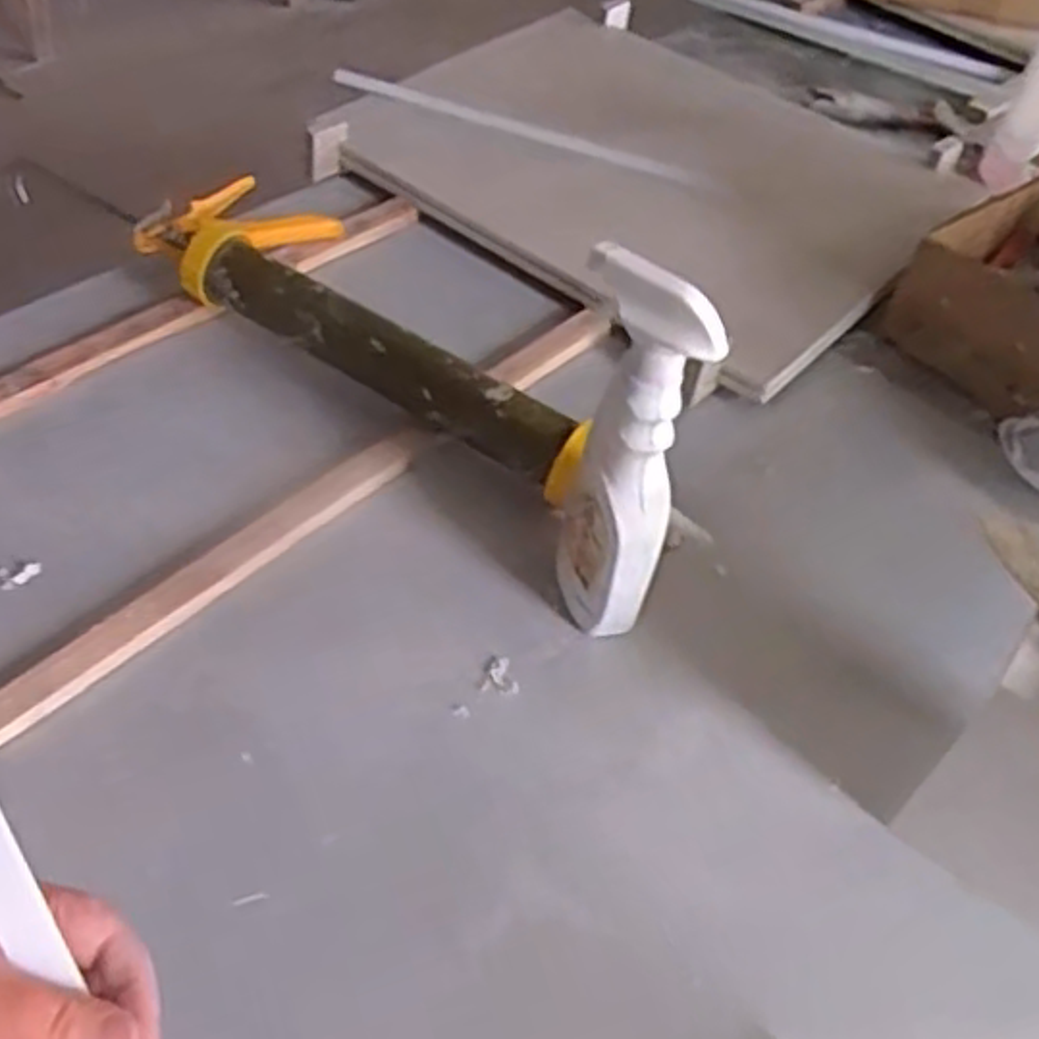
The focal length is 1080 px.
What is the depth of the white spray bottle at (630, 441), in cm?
64.5
